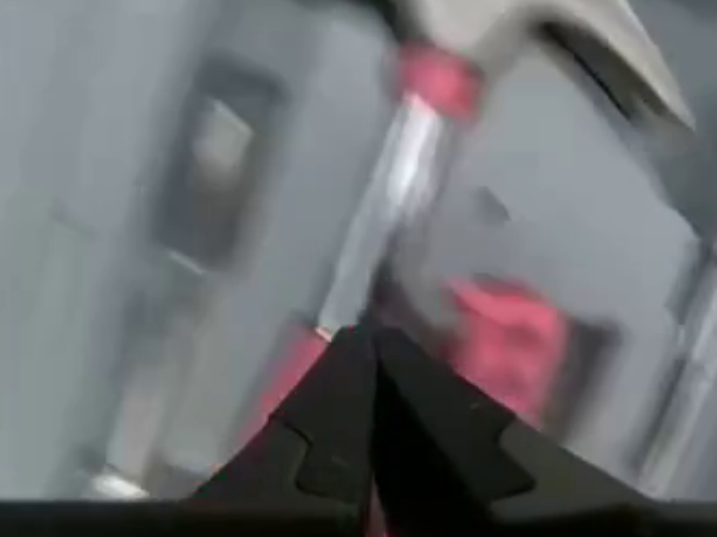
* **camera range to the surface at x=3, y=70:** 10 cm
* **depth at the surface at x=300, y=59:** 12 cm
* **the surface at x=510, y=22 distance to camera:** 11 cm
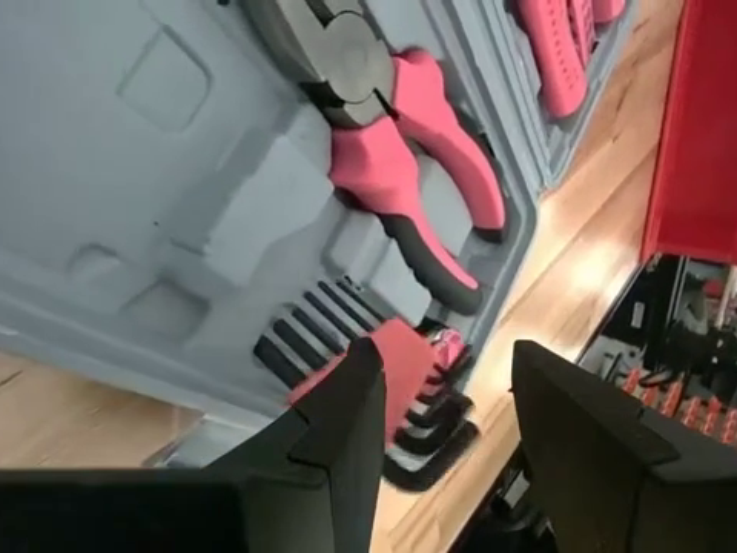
* **camera range to the surface at x=177, y=155:** 11 cm
* **depth at the surface at x=45, y=168:** 10 cm
* **the surface at x=576, y=481 distance to camera:** 7 cm
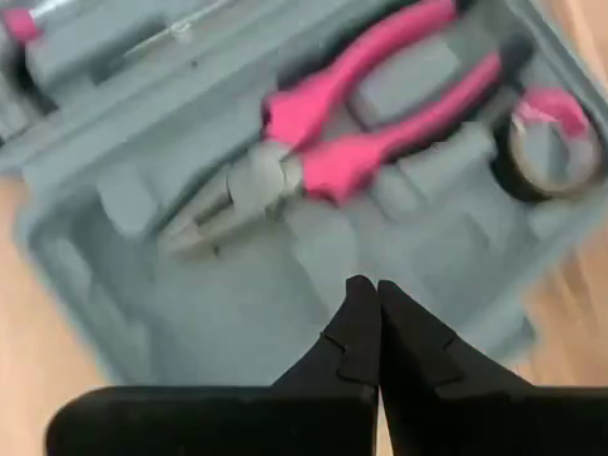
* **camera range to the surface at x=146, y=345:** 16 cm
* **depth at the surface at x=251, y=284:** 16 cm
* **the surface at x=232, y=115 distance to camera:** 16 cm
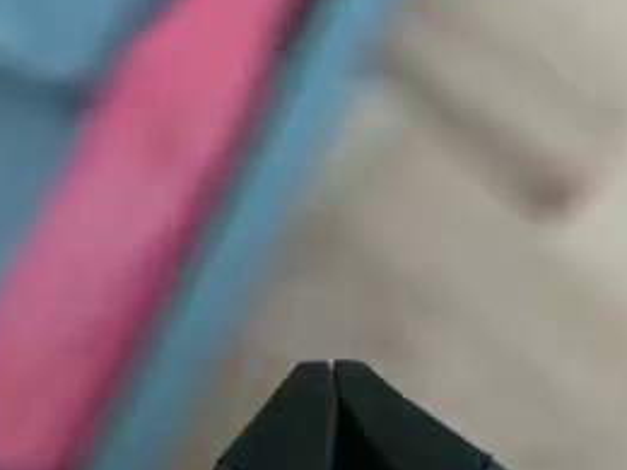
* **camera range to the surface at x=538, y=71:** 14 cm
* **depth at the surface at x=266, y=196:** 11 cm
* **the surface at x=548, y=357 distance to camera:** 13 cm
